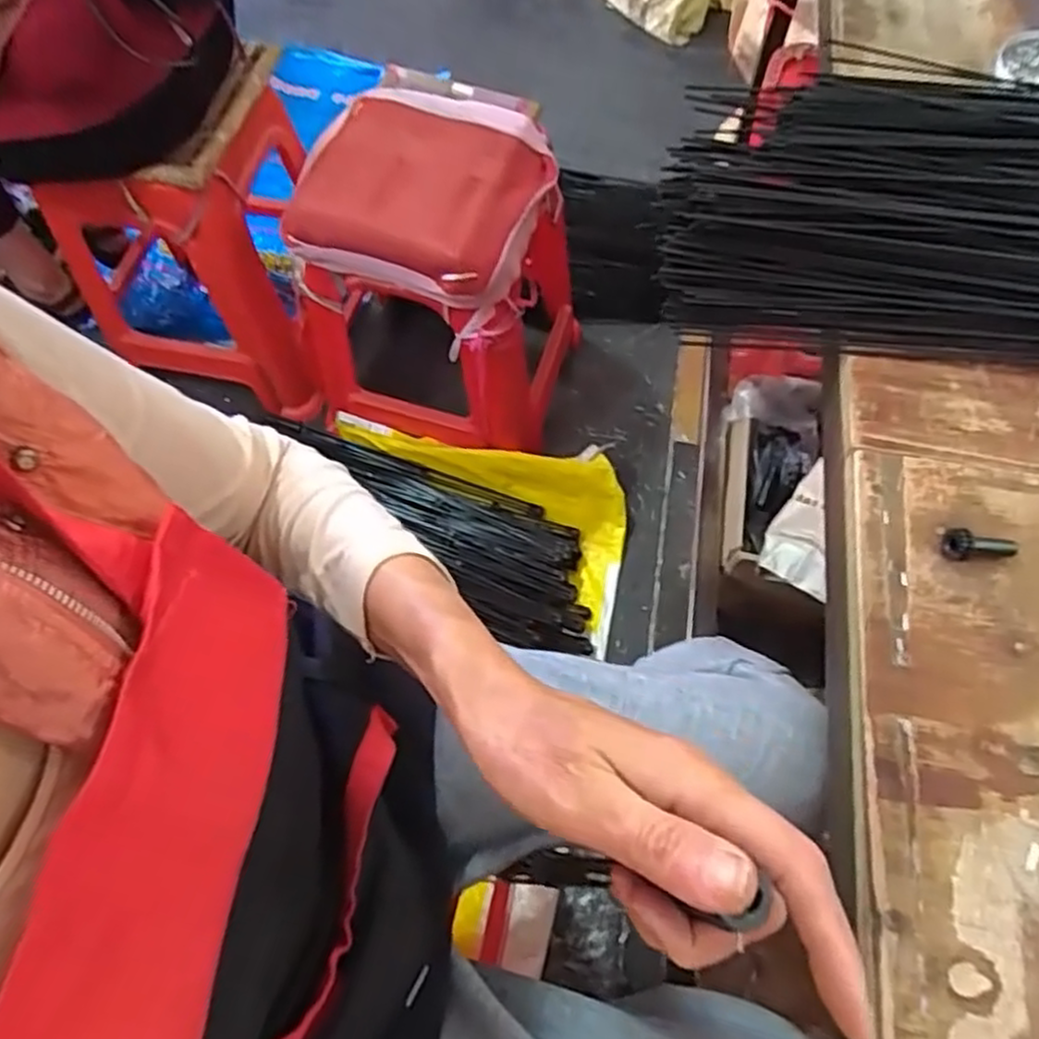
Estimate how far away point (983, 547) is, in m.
0.406
